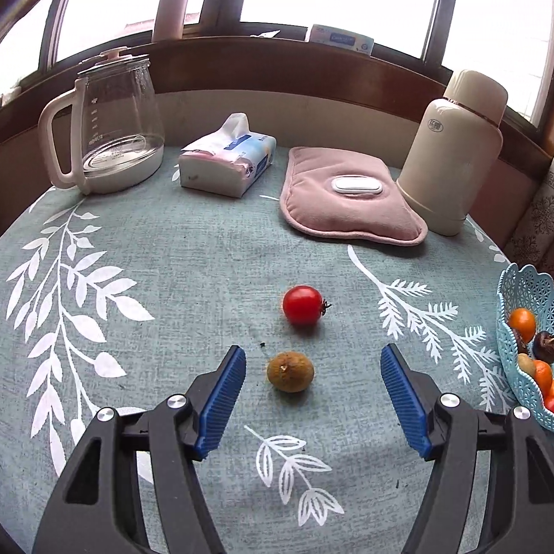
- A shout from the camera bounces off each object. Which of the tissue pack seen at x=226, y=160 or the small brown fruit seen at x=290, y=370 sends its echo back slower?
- the tissue pack
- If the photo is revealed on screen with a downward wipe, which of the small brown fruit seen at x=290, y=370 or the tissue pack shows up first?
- the tissue pack
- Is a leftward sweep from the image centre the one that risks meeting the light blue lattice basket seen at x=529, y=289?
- no
